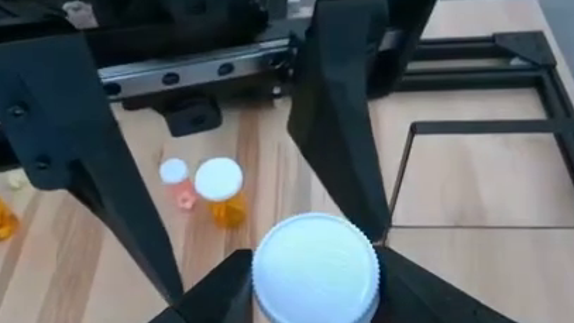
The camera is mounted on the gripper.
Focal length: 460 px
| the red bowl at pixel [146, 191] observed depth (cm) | not found |
